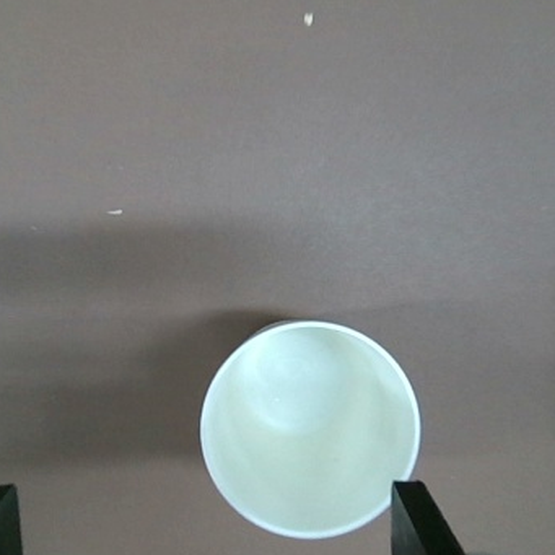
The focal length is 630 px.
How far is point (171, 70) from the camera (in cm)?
28.8
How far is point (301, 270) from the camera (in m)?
0.29
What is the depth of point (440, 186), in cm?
29.0
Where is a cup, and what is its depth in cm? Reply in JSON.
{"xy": [310, 423], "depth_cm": 28.7}
